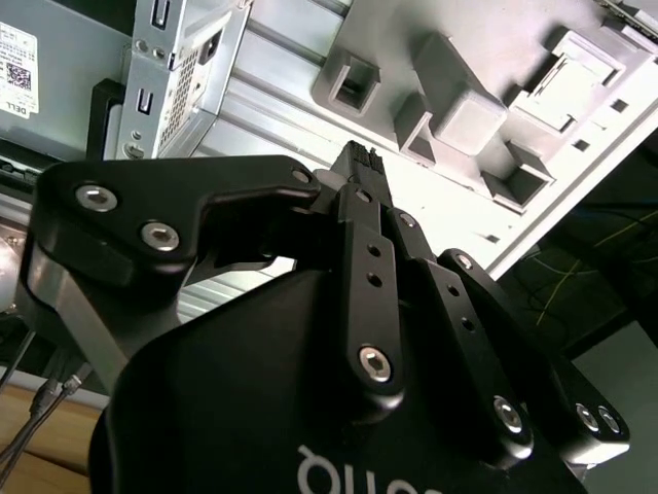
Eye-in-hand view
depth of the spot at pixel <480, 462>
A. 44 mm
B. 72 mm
B. 72 mm

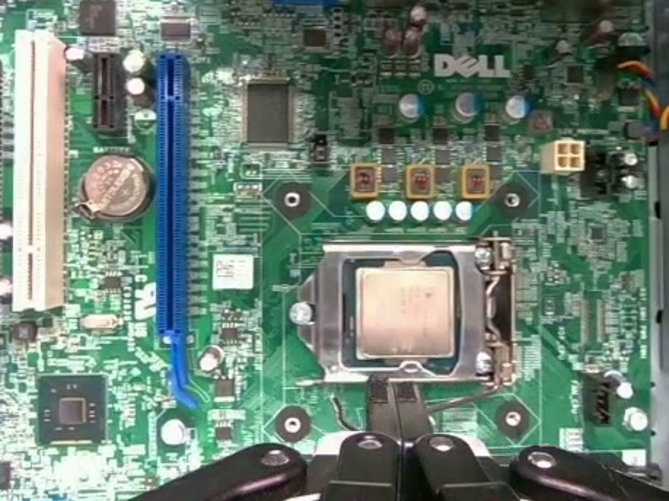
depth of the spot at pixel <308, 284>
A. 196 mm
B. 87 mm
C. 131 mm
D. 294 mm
A. 196 mm

